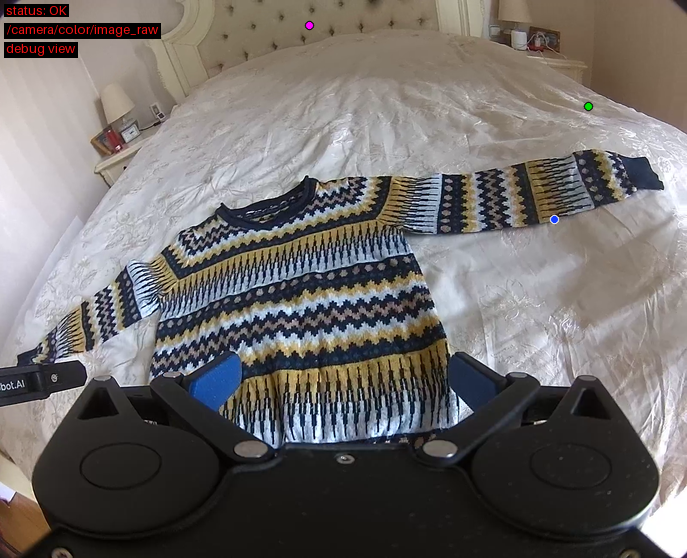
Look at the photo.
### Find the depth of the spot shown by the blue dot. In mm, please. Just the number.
363

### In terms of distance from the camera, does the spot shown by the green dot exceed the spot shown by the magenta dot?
no

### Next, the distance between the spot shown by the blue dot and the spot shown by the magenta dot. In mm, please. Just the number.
1606

